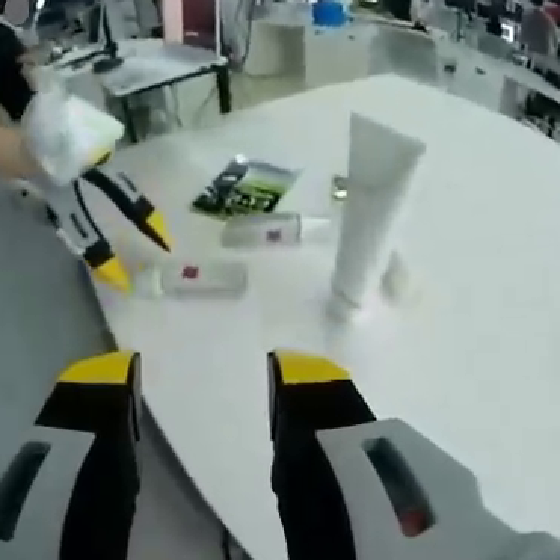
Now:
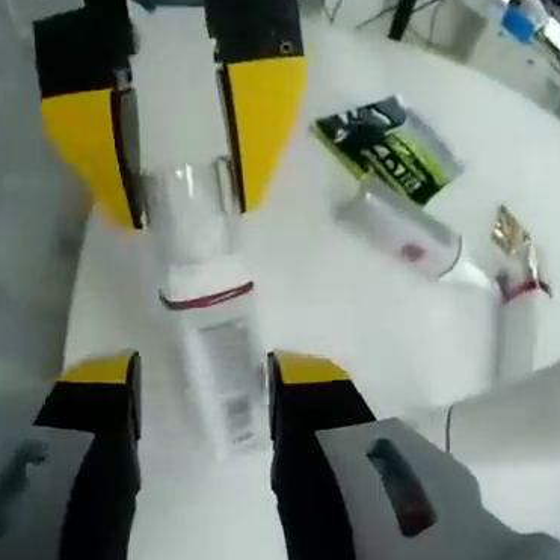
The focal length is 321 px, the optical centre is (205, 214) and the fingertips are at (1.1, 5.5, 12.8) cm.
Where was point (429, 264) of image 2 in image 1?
[287, 235]
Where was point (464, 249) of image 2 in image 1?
[304, 217]
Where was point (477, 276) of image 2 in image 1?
[325, 222]
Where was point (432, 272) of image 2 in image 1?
[291, 238]
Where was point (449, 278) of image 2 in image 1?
[305, 233]
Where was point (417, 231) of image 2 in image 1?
[273, 223]
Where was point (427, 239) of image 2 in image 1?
[281, 223]
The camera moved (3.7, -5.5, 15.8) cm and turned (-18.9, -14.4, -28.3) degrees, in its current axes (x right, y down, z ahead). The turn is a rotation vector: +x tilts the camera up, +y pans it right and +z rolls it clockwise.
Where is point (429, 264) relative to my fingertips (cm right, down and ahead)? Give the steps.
In image 1: (287, 235)
Lens distortion: too large to triangulate
Depth ~ 17.3 cm
Right of the camera ~ 14.8 cm
Down from the camera ~ 3.4 cm
From the fingertips = (right, down, depth) - fingertips = (14.8, 3.4, 17.3) - (1.1, 5.5, 12.8) = (13.7, -2.1, 4.5) cm
Between the fingers? no
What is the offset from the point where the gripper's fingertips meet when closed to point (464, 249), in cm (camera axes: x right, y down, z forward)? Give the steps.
In image 1: (304, 217)
Lens distortion: too large to triangulate
Depth ~ 16.2 cm
Right of the camera ~ 17.3 cm
Down from the camera ~ 2.4 cm
From the fingertips = (right, down, depth) - fingertips = (17.3, 2.4, 16.2) - (1.1, 5.5, 12.8) = (16.2, -3.1, 3.4) cm
Between the fingers? no
